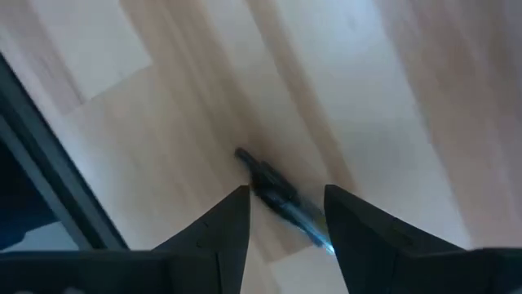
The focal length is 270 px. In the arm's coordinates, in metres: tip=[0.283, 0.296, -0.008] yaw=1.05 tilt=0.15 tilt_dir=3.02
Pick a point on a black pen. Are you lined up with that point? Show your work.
Black pen: at (276, 193)
Where the gripper would land: (287, 191)
Offset right in the picture ≈ -0.003 m
Offset up in the picture ≈ -0.002 m
Picture right, in the arm's axes = (cos(yaw), sin(yaw)) = (cos(1.05), sin(1.05)) = (0.498, 0.867)
Picture up, in the arm's axes = (-sin(yaw), cos(yaw)) = (-0.867, 0.498)
Move = offset right × picture right + offset up × picture up = -0.003 × (0.498, 0.867) + (-0.002) × (-0.867, 0.498) = (0.000, -0.004) m
New position = tip + move = (0.283, 0.296) + (0.000, -0.004) = (0.283, 0.292) m
Length of the move = √(0.000² + (-0.004)²) = 0.004 m
Lined up (within 0.02 m)? 0.004 < 0.02, so yes
